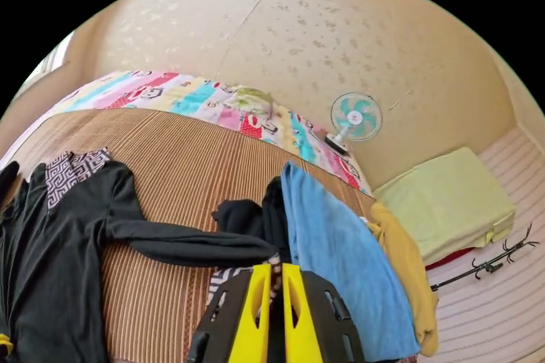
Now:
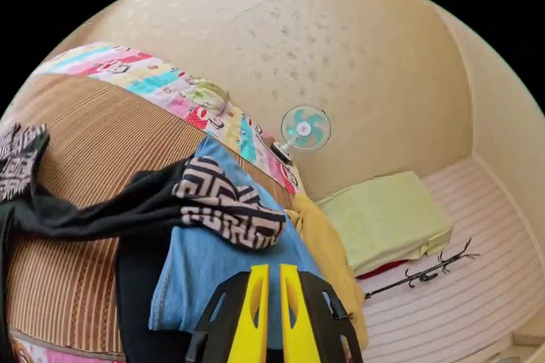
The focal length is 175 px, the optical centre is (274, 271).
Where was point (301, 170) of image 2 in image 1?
[360, 160]
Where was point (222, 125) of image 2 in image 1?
[275, 128]
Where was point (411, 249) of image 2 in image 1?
[476, 236]
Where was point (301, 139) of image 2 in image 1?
[354, 128]
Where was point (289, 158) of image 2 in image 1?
[345, 149]
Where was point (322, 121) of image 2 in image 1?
[370, 107]
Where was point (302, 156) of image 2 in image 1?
[359, 146]
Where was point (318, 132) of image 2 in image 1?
[370, 118]
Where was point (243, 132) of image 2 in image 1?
[296, 131]
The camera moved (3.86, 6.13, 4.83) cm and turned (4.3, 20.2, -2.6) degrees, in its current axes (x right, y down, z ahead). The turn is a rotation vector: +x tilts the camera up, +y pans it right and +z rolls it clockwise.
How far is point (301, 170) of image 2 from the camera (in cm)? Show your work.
Match in image 1: (360, 160)
Lens distortion: too large to triangulate
Depth ≈ 138.7 cm
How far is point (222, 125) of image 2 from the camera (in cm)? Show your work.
Match in image 1: (275, 128)
Lens distortion: too large to triangulate
Depth ≈ 63.6 cm
